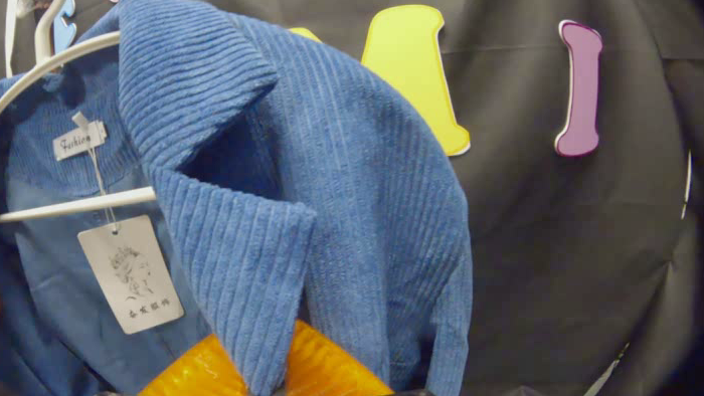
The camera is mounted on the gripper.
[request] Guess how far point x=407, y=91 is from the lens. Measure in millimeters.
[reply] Around 494 mm.
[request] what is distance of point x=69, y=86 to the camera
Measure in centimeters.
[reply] Around 12 cm.
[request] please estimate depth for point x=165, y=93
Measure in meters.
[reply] Around 0.08 m.
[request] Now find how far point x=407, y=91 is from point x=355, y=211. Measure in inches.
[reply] Around 17 in.
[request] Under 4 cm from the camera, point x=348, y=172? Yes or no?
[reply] No.
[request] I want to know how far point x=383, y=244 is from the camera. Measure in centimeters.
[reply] Around 12 cm.
